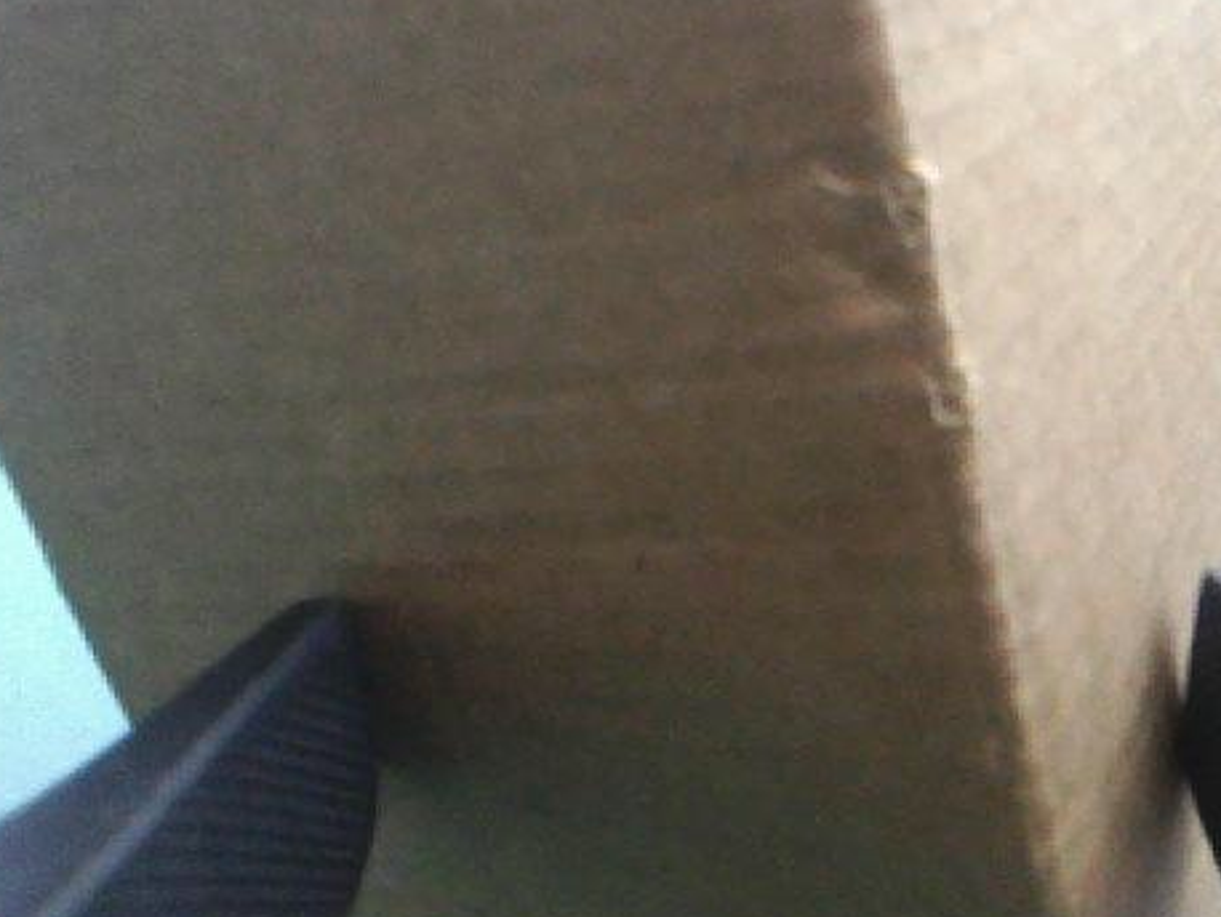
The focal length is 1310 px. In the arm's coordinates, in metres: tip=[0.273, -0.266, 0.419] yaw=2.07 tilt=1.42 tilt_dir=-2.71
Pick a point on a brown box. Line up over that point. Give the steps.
Brown box: at (641, 225)
Spot straight below the gripper: (779, 680)
Gap right in the image ≈ -0.029 m
Gap up in the image ≈ -0.007 m, after correcting for the viewing angle (in raw pixels, the point is above the landing spot)
Image right, in the arm's axes = (cos(yaw), sin(yaw)) = (cos(2.07), sin(2.07)) = (-0.479, 0.878)
Image up, in the arm's axes = (-sin(yaw), cos(yaw)) = (-0.878, -0.479)
Move = gap right × image right + gap up × image up = -0.029 × (-0.479, 0.878) + (-0.007) × (-0.878, -0.479) = (0.020, -0.022) m
Goal = tip + move = (0.273, -0.266) + (0.020, -0.022) = (0.293, -0.288) m
Distance to move = √(0.020² + (-0.022)²) = 0.030 m
Already lined up (within 0.02 m)? 0.030 ≥ 0.02, so no
